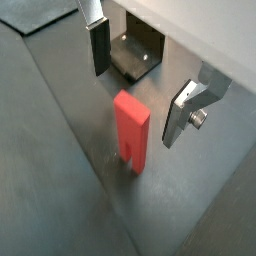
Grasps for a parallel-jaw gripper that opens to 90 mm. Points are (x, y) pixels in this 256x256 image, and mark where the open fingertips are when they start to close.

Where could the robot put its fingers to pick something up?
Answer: [[108, 107], [159, 151]]

